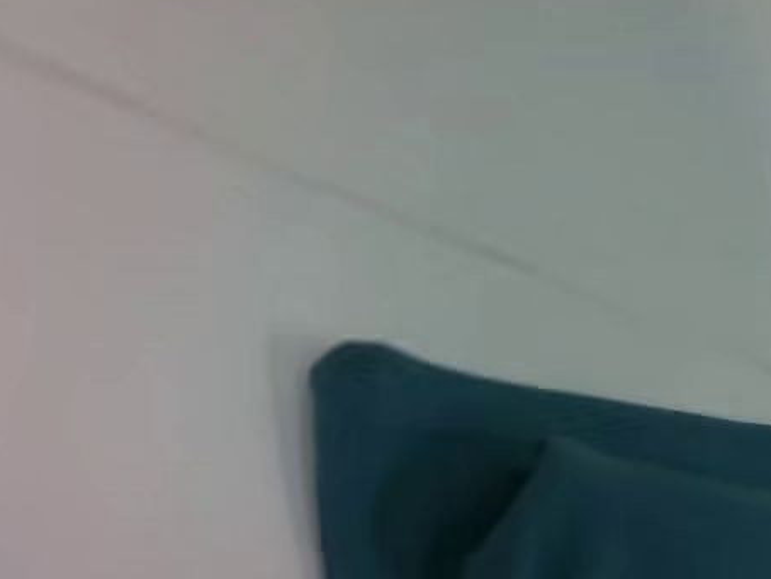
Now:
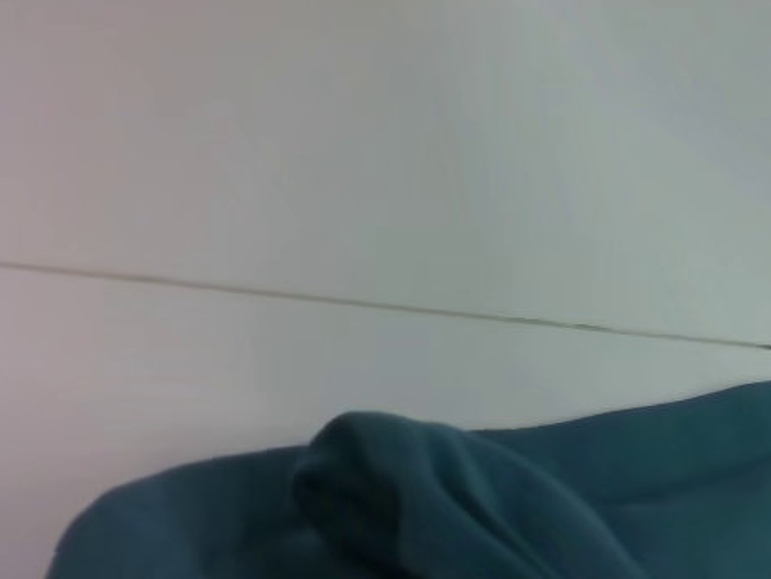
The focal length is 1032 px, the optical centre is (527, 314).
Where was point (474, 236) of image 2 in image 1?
out of view
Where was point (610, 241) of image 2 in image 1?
out of view
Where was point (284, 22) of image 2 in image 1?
[618, 62]
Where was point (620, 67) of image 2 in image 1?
out of view
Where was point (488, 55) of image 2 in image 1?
out of view
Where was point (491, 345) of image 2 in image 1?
out of view
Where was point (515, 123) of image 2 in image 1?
out of view
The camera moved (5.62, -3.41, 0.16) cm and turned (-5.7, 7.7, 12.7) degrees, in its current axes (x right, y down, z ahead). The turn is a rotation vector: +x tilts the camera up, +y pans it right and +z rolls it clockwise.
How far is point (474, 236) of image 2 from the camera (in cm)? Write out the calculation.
Same point in image 1: out of view, so can't triangulate
Depth by eye: about 42.8 cm
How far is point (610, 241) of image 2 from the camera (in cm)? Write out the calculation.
Same point in image 1: out of view, so can't triangulate
Depth by eye: about 47.9 cm
